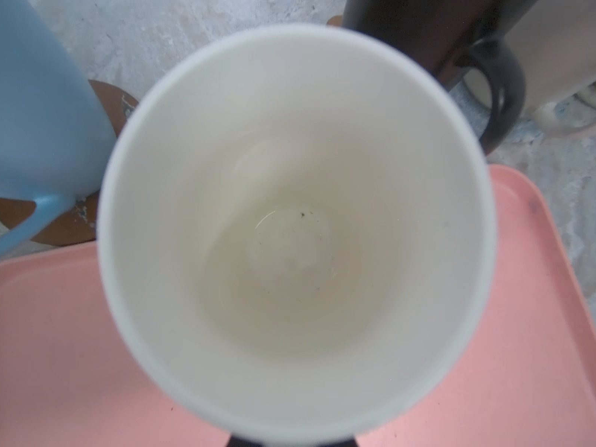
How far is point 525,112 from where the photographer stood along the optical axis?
196 millimetres

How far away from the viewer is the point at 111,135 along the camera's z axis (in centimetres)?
15.1

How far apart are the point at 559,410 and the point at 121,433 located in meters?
0.272

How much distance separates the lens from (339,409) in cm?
4.9

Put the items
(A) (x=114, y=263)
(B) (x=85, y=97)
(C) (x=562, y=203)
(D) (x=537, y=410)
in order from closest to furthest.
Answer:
(A) (x=114, y=263) → (B) (x=85, y=97) → (D) (x=537, y=410) → (C) (x=562, y=203)

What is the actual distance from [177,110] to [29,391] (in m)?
0.188

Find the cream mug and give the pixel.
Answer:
[292,231]

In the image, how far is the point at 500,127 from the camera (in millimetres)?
120

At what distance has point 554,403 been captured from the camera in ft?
0.555

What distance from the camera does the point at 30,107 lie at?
0.092 metres

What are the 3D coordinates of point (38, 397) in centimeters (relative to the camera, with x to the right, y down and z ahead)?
(-15.0, 9.4, 13.5)

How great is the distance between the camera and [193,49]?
197mm

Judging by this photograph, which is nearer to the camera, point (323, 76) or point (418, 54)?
point (323, 76)

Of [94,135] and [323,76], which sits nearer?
[323,76]

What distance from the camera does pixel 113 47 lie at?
0.624 feet

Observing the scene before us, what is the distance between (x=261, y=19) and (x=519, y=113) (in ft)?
0.639

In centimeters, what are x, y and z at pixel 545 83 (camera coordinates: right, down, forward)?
(15.8, -8.3, 17.2)

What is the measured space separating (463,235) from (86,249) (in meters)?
0.188
